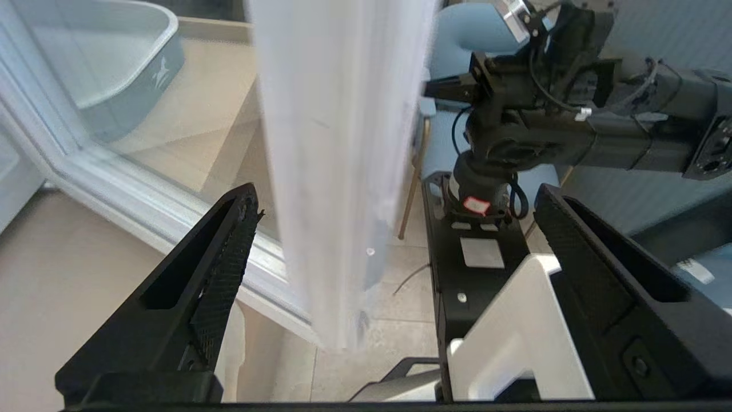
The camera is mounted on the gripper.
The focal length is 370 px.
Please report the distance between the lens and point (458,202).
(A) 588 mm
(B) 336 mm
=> (A)
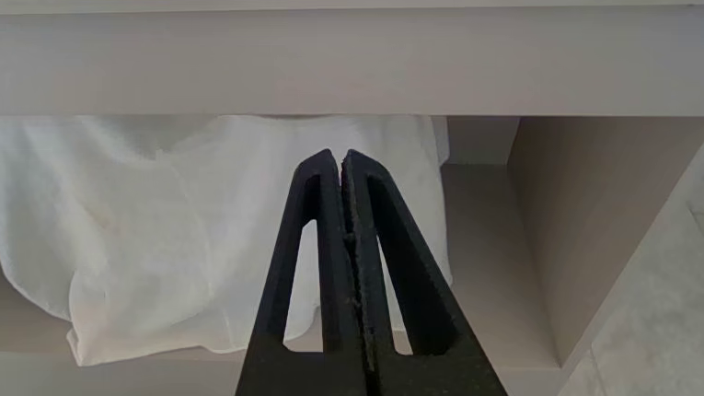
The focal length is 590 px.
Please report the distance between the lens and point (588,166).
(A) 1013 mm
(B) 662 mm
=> (B)
